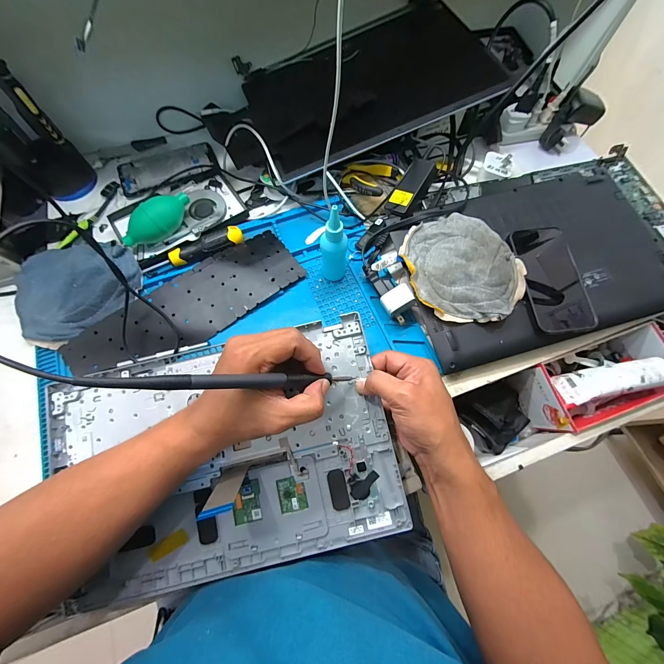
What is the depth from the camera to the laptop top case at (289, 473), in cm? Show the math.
Edges: (62, 608), (411, 522)
Physical size across the view ~ 39.1 cm
Apparent size = sqrt((411 - 62)**2 + (608 - 522)**2) = 359 px
Focal length ~ 310 px
Depth = focal length * physical size / apparent size = 310 * 39.1 / 359 = 33.8 cm
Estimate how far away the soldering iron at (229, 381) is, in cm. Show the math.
Edges: (72, 383), (351, 381)
Physical size across the view ~ 22.9 cm
Apparent size = sqrt((351 - 72)**2 + (383 - 381)**2) = 279 px
Depth = focal length * physical size / apparent size = 310 * 22.9 / 279 = 25.4 cm
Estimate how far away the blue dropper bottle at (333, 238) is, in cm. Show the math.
Edges: (333, 205), (333, 281)
Physical size across the view ~ 9.8 cm
Apparent size = 281 - 205 = 76 px
Depth = focal length * physical size / apparent size = 310 * 9.8 / 76 = 40.0 cm
